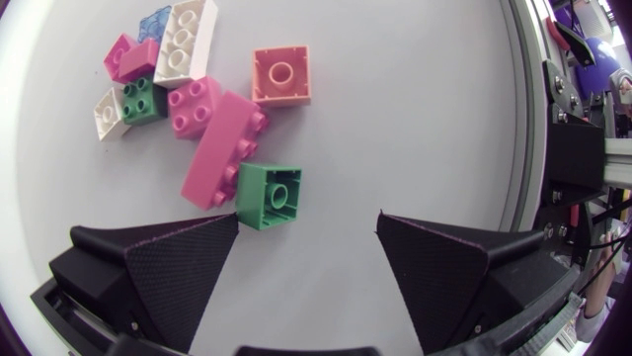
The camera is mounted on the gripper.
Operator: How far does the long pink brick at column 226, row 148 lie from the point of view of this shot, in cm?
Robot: 10.9 cm from the camera.
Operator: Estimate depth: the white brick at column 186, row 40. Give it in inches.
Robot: 4.5 in.
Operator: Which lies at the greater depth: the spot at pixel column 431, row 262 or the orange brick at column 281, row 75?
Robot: The more distant is the orange brick at column 281, row 75.
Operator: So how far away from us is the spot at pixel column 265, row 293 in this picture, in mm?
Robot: 144 mm or so.
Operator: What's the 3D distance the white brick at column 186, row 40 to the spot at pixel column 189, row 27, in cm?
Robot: That's roughly 1.3 cm.
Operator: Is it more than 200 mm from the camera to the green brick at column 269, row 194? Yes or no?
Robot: No.
